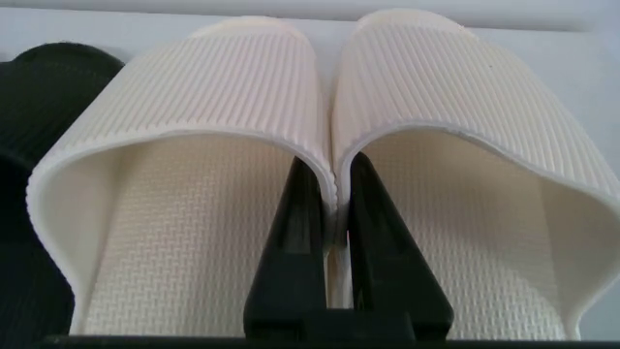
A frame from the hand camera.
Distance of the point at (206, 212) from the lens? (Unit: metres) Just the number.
0.15

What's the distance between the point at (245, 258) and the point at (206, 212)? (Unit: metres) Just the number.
0.03

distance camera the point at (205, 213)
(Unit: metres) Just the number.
0.15

